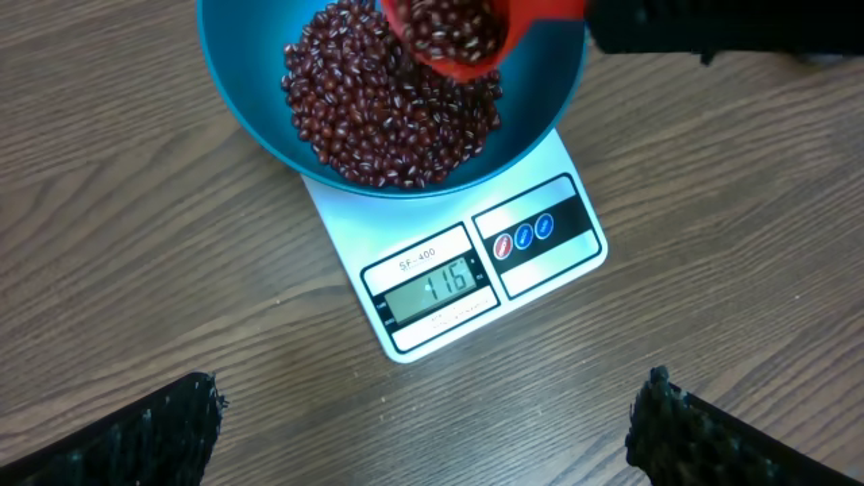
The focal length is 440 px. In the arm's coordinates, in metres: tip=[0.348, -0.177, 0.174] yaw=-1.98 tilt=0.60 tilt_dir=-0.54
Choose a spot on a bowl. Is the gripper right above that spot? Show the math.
Bowl: at (243, 81)
Going straight down, the gripper lands at: (407, 339)
Error right in the picture: about -0.079 m
Error up in the picture: about 0.121 m
Picture right, in the arm's axes = (cos(yaw), sin(yaw)) = (cos(-1.98), sin(-1.98)) = (-0.398, -0.917)
Picture up, in the arm's axes = (-sin(yaw), cos(yaw)) = (0.917, -0.398)
Move = error right * picture right + error up * picture up = -0.079 * (-0.398, -0.917) + 0.121 * (0.917, -0.398) = (0.142, 0.024) m
Goal = tip + move = (0.348, -0.177) + (0.142, 0.024) = (0.490, -0.153) m
Distance to move = sqrt(0.142^2 + 0.024^2) = 0.144 m
Lined up (within 0.02 m)? 0.144 >= 0.02, so no
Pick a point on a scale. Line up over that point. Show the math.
Scale: at (542, 276)
Going straight down, the gripper lands at: (407, 339)
Error right in the picture: about 0.081 m
Error up in the picture: about 0.039 m
Picture right, in the arm's axes = (cos(yaw), sin(yaw)) = (cos(-1.98), sin(-1.98)) = (-0.398, -0.917)
Picture up, in the arm's axes = (-sin(yaw), cos(yaw)) = (0.917, -0.398)
Move = error right * picture right + error up * picture up = 0.081 * (-0.398, -0.917) + 0.039 * (0.917, -0.398) = (0.004, -0.090) m
Goal = tip + move = (0.348, -0.177) + (0.004, -0.090) = (0.352, -0.267) m
Distance to move = sqrt(0.004^2 + (-0.090)^2) = 0.090 m
Lined up before moving (within 0.02 m)? 0.090 >= 0.02, so no
